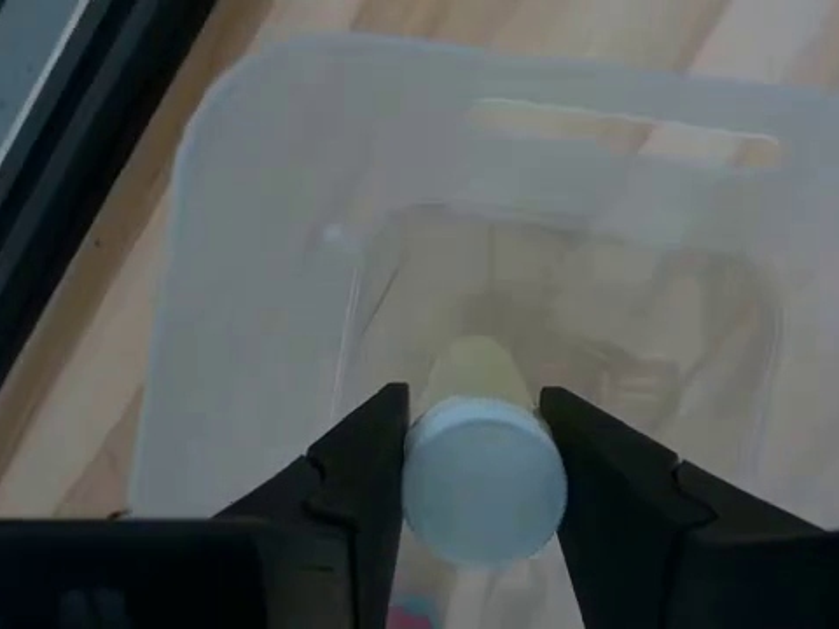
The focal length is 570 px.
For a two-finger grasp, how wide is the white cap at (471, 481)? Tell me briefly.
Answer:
Around 2.4 cm across.
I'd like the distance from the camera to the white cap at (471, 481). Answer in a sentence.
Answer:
I'd say 8.5 cm.
